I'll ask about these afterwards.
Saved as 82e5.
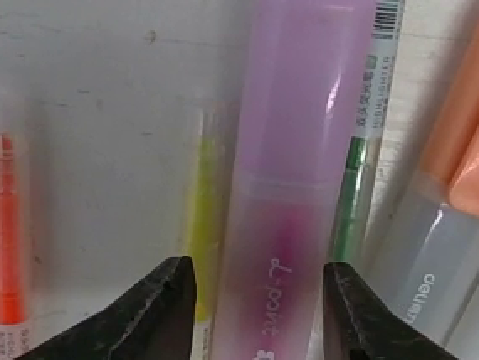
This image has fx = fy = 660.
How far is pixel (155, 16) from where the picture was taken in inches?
5.6 inches

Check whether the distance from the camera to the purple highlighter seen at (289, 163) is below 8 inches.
Yes

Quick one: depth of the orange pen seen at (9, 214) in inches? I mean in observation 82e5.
6.1 inches

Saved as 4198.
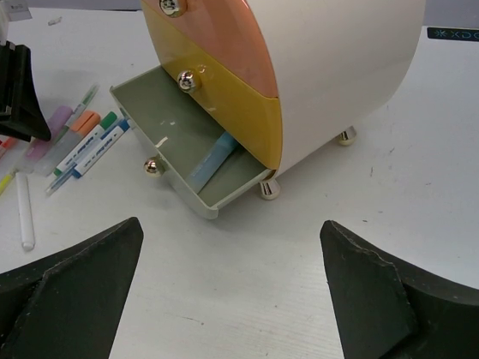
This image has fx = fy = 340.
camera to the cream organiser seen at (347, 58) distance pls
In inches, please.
10.2 inches

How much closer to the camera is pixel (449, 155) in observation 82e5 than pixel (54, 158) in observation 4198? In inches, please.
12.5 inches

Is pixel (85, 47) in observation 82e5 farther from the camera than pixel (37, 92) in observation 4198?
No

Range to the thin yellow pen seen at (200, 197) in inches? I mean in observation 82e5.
6.1 inches

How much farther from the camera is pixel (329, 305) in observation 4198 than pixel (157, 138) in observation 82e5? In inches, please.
6.4 inches

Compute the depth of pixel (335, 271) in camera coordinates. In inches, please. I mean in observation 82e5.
5.2 inches

